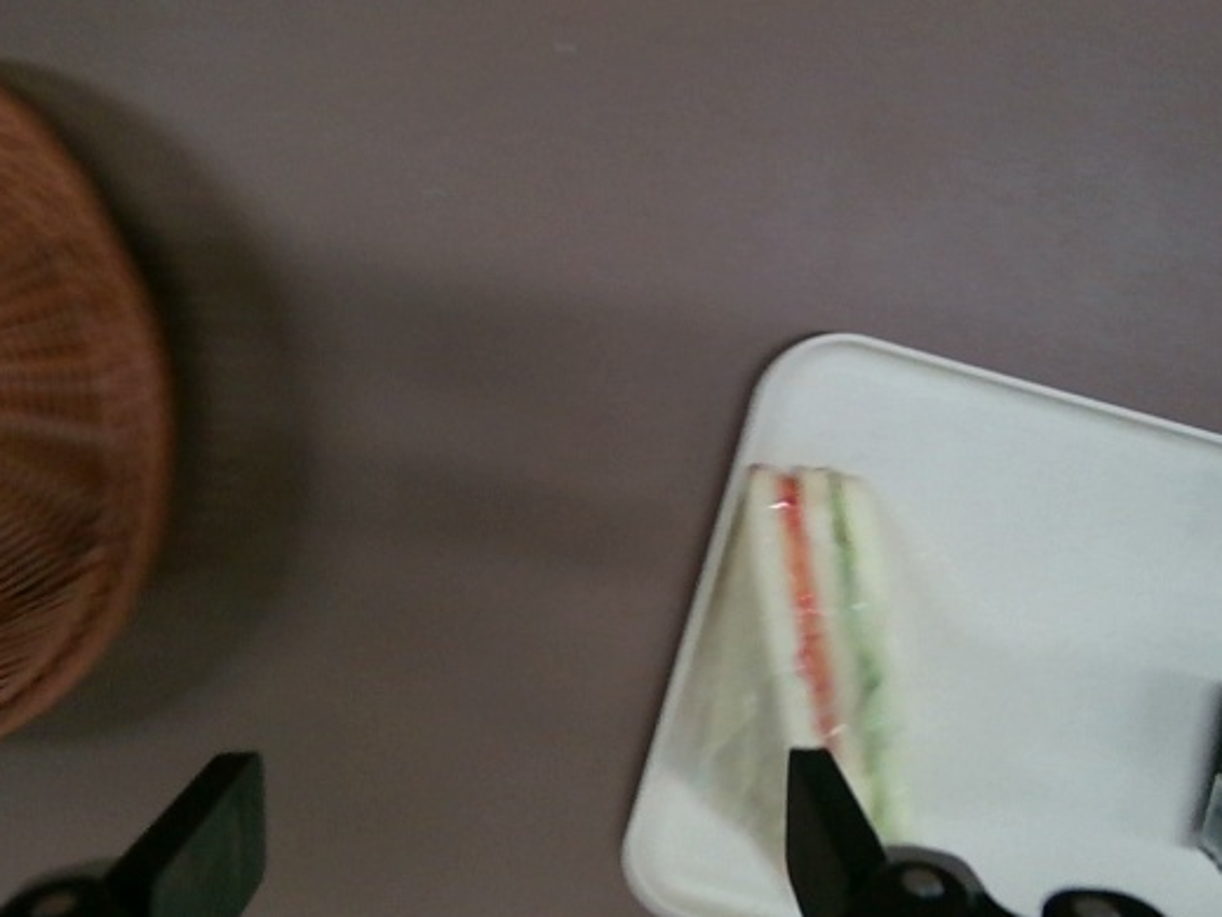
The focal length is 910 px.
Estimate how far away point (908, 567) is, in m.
0.370
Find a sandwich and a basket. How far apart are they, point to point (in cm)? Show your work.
Sandwich: at (823, 633), depth: about 34.2 cm
Basket: at (12, 412), depth: about 37.0 cm
Difference in the image plane: about 33.6 cm
Depth difference = 37.0 - 34.2 = 2.8 cm
Distance = sqrt(difference in the image plane^2 + depth difference^2) = sqrt(33.6^2 + 2.8^2) = 33.7 cm
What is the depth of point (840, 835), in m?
0.116
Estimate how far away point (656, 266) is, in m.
0.361
